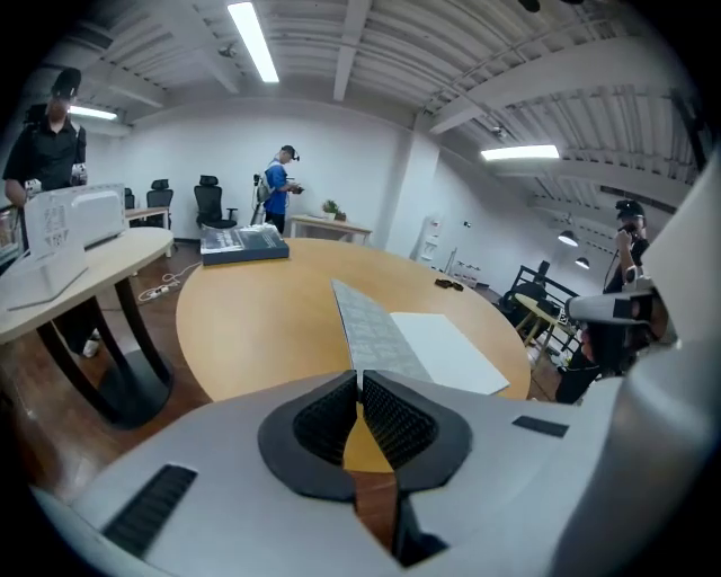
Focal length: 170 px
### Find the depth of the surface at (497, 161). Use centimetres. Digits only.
251.2

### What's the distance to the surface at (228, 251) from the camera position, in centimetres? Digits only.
37.6

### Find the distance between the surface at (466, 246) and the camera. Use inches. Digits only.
139.1

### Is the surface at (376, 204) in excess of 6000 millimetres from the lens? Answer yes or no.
no

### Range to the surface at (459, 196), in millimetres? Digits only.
2979

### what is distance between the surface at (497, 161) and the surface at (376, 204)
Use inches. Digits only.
113.6

